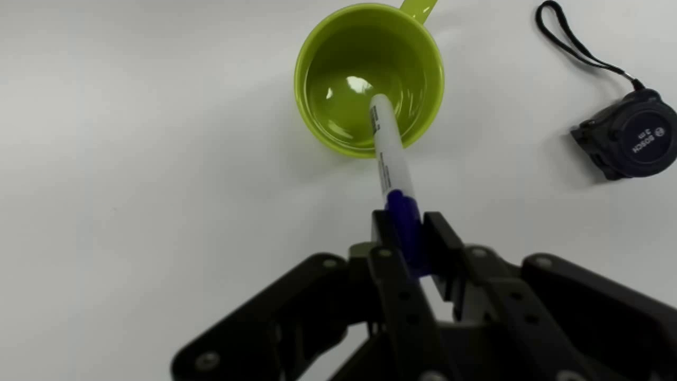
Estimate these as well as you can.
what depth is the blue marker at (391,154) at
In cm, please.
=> 20.5 cm
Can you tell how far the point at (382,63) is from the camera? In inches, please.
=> 11.3 in
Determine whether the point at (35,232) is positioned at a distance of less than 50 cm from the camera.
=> Yep
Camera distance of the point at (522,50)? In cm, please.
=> 31.2 cm
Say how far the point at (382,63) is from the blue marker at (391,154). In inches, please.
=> 4.4 in
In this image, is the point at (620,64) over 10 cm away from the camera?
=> Yep
